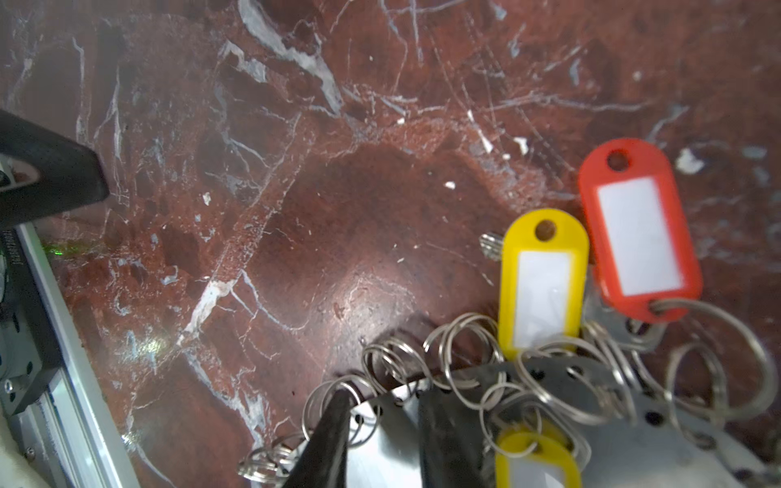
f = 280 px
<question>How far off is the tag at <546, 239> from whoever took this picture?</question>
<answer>Approximately 8.4 cm</answer>
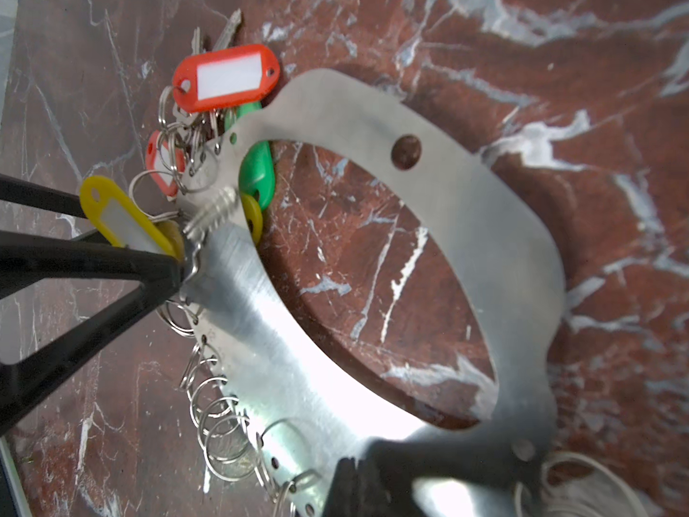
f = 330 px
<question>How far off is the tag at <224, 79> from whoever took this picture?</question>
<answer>Approximately 13.3 cm</answer>
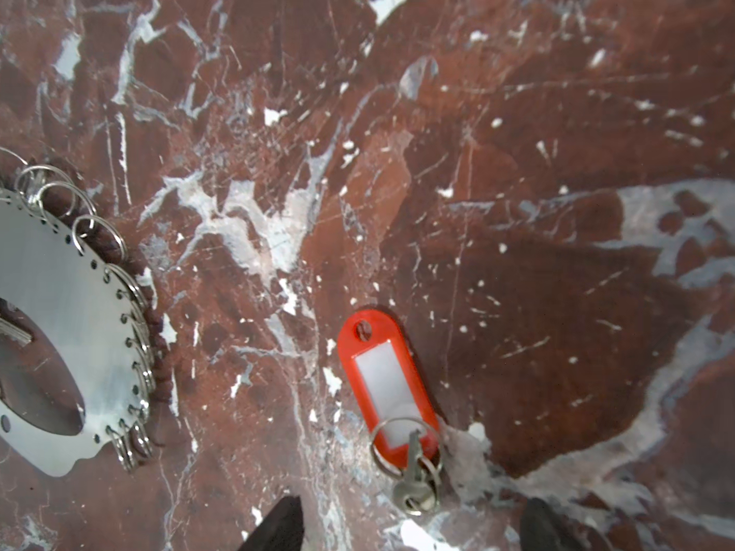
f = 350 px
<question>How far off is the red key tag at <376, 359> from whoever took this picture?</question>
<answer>Approximately 11.0 cm</answer>
